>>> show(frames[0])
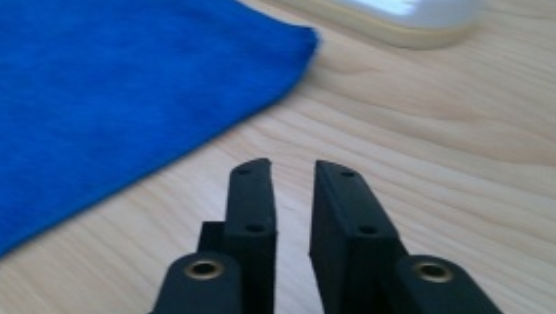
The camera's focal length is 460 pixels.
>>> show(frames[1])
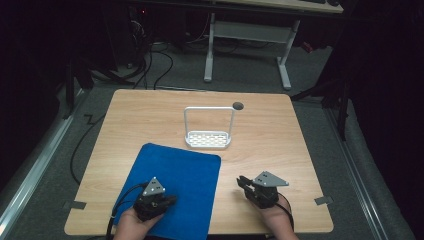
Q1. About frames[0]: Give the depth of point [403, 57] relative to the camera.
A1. approximately 8.8 inches

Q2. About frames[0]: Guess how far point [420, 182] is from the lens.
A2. approximately 6.7 inches

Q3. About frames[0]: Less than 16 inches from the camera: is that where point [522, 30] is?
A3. yes

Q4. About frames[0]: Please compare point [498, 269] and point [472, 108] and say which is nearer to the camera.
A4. point [498, 269]

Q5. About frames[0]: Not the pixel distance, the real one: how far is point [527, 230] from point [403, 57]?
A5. approximately 4.0 inches

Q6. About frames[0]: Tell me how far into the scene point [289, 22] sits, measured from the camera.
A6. approximately 9.6 inches

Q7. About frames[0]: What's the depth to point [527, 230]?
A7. approximately 6.1 inches

